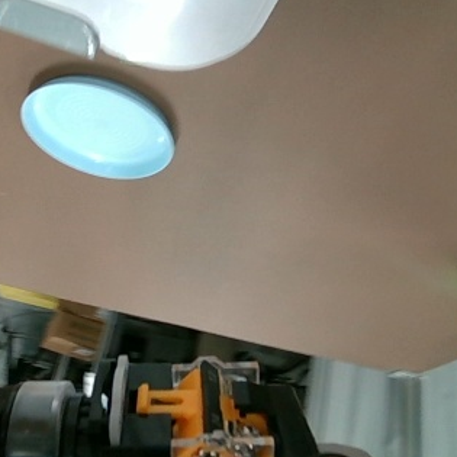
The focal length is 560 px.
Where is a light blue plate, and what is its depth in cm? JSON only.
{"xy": [93, 124], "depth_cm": 68.4}
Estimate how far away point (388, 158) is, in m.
0.634
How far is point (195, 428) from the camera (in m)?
0.128
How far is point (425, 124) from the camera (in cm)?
57.2
